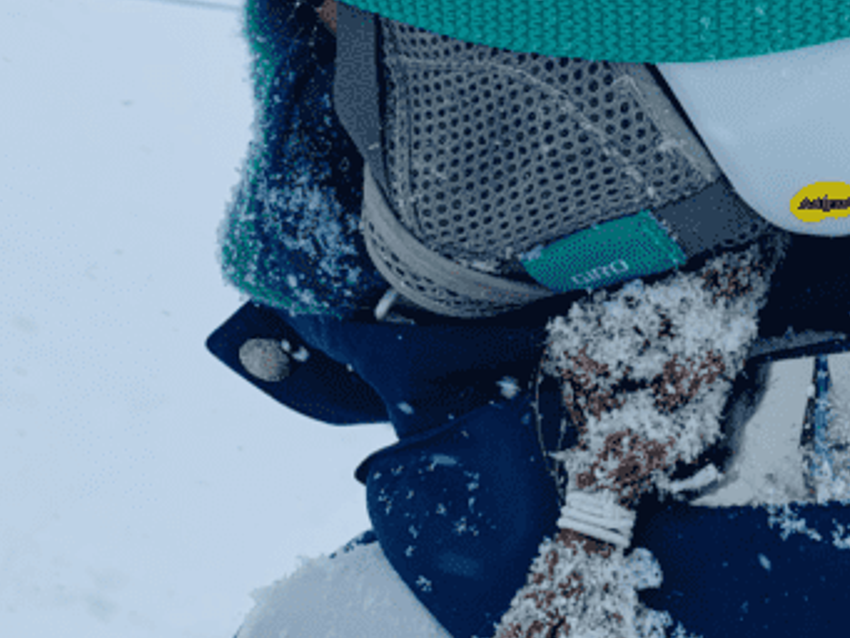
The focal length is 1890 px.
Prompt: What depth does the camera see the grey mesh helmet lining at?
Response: Somewhere near 42.5 cm.

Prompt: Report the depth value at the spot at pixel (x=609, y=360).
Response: It's about 39.3 cm away.

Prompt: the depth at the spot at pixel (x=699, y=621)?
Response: Around 37.0 cm.

